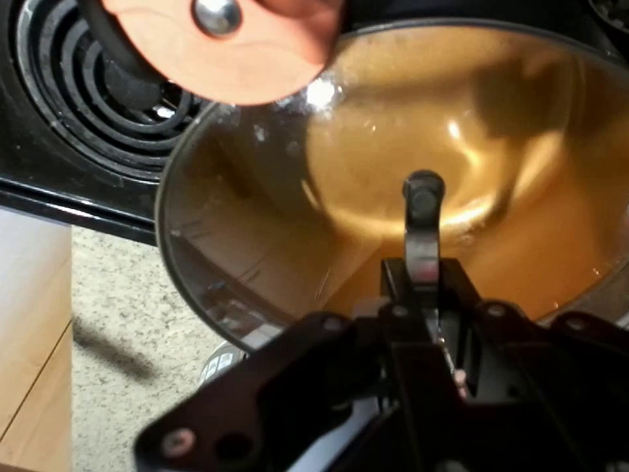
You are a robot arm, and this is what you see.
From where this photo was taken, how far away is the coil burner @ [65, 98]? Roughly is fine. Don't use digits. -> thirty-four centimetres
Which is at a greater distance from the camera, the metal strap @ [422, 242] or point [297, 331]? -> the metal strap @ [422, 242]
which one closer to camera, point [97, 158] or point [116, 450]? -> point [97, 158]
